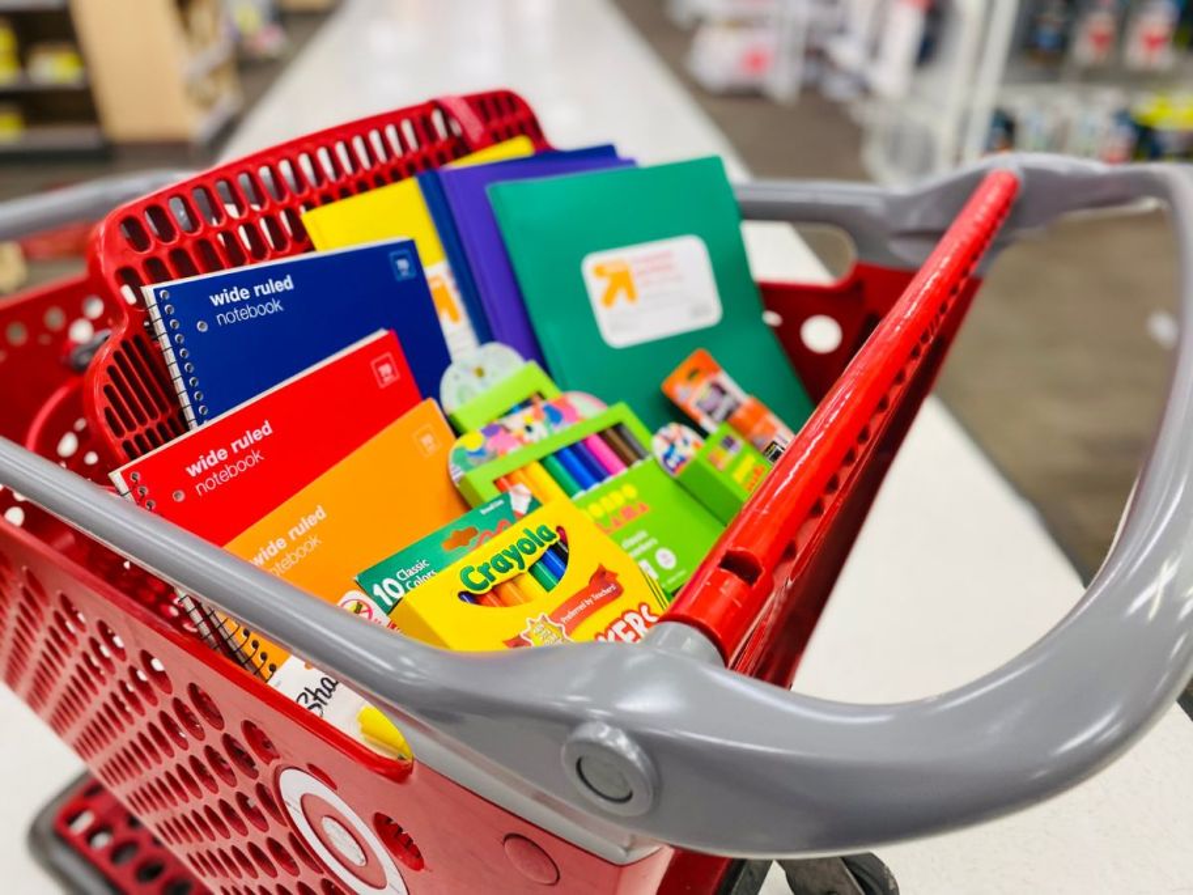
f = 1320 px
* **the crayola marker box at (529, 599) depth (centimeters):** 81
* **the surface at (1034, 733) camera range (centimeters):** 57
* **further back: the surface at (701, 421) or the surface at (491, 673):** surface at (701, 421)
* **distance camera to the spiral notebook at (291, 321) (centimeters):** 92
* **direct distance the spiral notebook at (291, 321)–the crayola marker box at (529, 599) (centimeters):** 27
